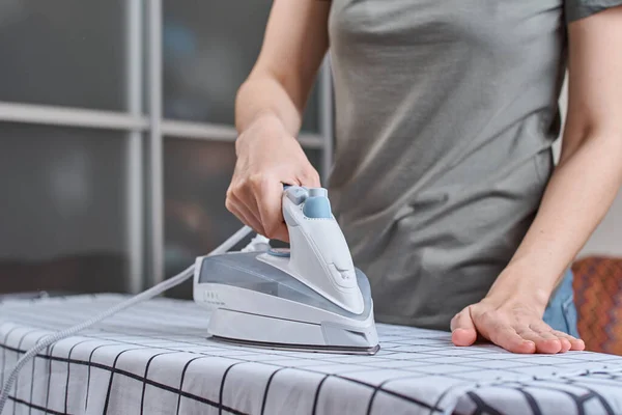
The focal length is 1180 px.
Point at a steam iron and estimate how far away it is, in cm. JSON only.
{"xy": [292, 287], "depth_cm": 155.8}
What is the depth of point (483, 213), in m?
1.853
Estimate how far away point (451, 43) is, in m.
1.848
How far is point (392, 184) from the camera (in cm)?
190.2
